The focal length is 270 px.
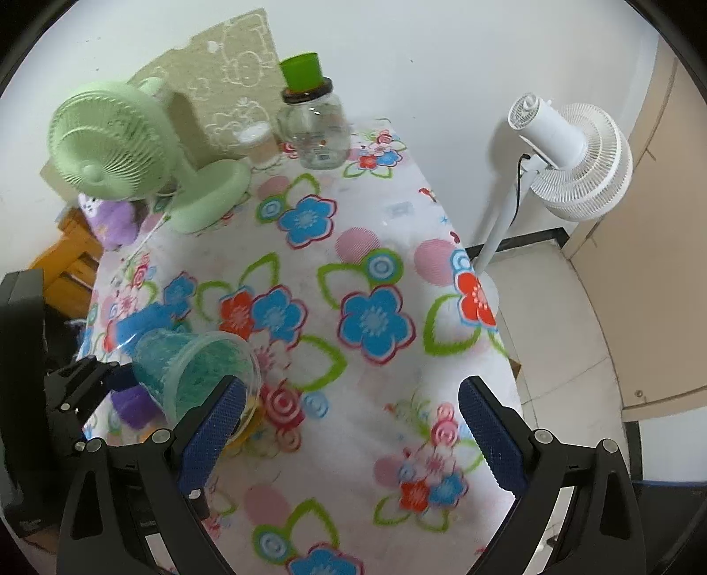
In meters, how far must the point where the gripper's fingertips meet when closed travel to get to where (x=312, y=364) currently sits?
0.154

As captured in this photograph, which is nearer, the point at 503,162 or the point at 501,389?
the point at 501,389

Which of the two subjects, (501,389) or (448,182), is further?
(448,182)

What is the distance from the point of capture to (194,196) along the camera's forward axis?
1.298 ft

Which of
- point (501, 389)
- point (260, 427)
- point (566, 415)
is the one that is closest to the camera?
point (501, 389)

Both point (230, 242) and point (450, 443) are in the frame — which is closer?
point (450, 443)

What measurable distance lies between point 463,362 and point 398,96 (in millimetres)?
487

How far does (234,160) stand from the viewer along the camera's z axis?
42.4 centimetres

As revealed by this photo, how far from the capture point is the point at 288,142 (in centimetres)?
44.7

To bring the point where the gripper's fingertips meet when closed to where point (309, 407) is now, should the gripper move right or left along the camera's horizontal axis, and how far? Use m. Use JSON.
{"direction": "left", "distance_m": 0.042}

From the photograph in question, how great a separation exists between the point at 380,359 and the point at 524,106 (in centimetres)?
52.0

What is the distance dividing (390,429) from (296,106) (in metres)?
0.399

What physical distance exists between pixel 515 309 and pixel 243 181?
106.0cm

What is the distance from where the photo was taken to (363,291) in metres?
0.300

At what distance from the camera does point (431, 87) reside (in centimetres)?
39.4

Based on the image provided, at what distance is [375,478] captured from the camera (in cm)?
22.0

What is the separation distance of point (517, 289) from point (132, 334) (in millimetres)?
1239

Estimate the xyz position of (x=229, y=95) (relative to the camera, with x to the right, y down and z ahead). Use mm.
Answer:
(-211, -361, 337)

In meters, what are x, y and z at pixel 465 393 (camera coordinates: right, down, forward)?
(0.048, 0.039, 0.104)

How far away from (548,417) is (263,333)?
1.079 m

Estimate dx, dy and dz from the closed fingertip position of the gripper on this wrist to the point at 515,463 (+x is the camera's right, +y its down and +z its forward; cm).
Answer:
(4.9, 1.2, -6.8)

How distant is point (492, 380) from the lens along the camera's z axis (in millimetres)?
239

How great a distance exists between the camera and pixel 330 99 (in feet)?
0.953

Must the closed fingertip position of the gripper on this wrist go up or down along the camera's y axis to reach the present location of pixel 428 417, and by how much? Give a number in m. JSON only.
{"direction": "down", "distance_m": 0.073}

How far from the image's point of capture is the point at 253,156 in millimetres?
407

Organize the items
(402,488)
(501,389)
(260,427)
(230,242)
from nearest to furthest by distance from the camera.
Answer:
(402,488) < (501,389) < (260,427) < (230,242)

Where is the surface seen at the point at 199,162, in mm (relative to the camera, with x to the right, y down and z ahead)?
(-309, -285, 437)
